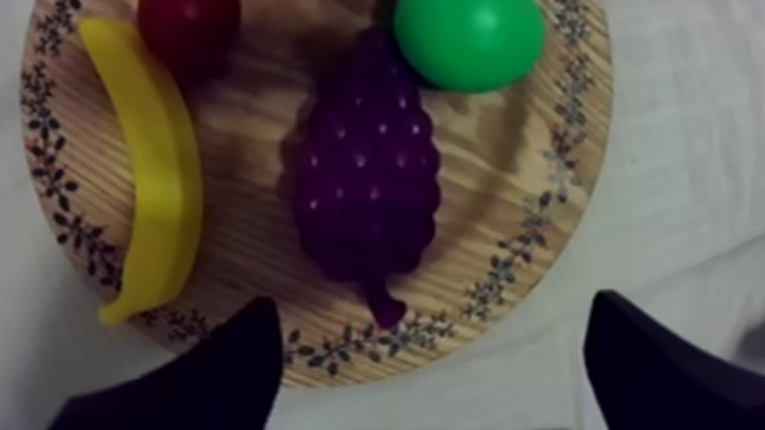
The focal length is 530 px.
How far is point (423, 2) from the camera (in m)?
0.212
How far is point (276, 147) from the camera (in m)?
0.260
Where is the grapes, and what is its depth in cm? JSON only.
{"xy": [367, 169], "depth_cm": 22.2}
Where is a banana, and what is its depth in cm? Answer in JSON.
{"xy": [151, 169], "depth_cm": 21.2}
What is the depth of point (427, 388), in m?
0.300
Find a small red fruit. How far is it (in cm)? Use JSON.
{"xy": [186, 14], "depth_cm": 19.7}
